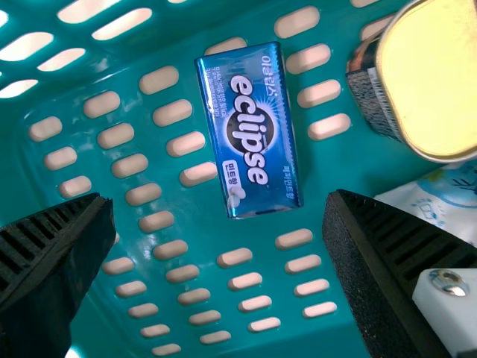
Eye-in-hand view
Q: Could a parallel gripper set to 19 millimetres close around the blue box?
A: No.
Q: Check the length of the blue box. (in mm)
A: I'd put the blue box at 77 millimetres.
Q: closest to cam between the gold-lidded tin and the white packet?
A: The gold-lidded tin, by the look of it.
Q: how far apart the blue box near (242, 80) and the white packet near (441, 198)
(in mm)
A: ~103 millimetres
